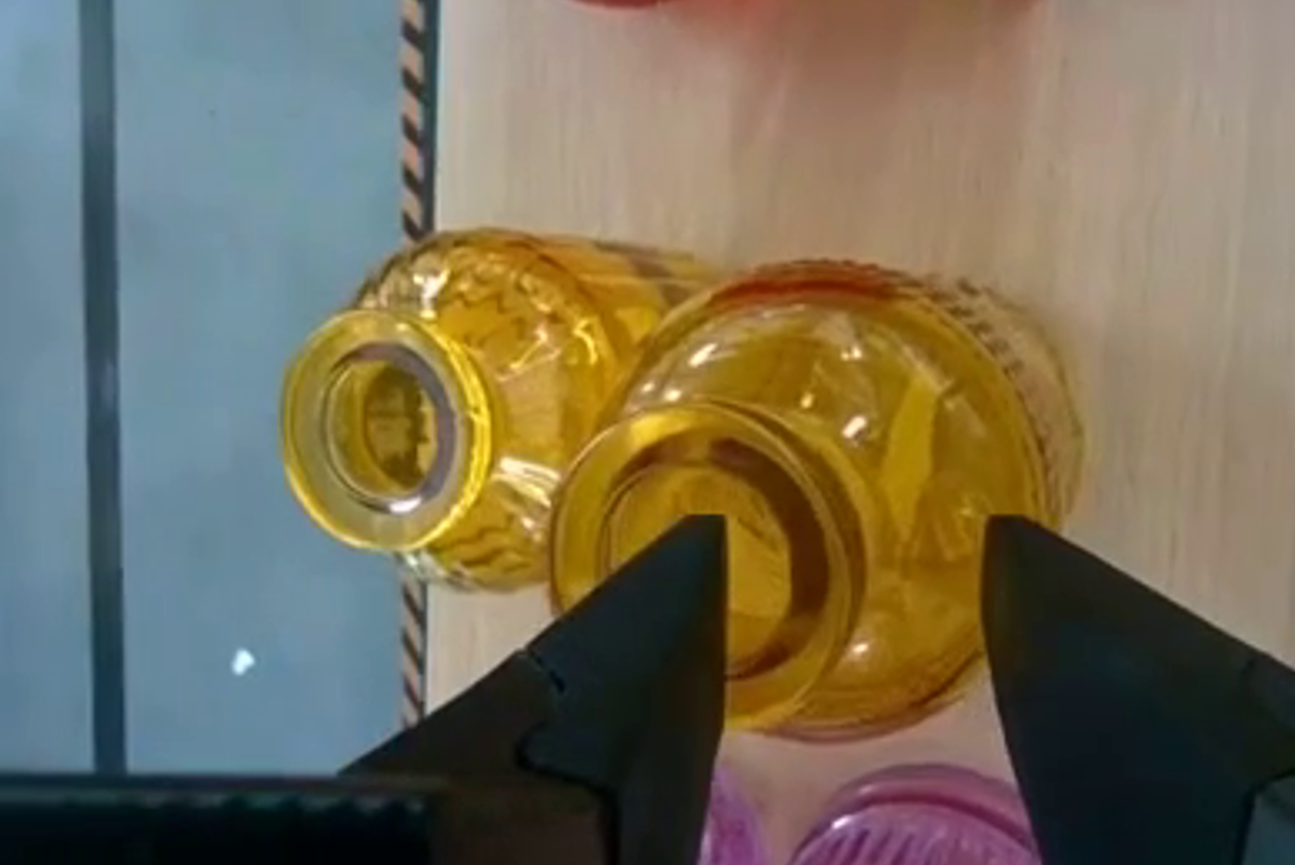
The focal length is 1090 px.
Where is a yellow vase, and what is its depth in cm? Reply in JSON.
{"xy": [448, 385], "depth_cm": 15.5}
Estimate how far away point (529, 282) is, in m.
0.17
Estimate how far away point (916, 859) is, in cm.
22.1
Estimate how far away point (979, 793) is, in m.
0.23
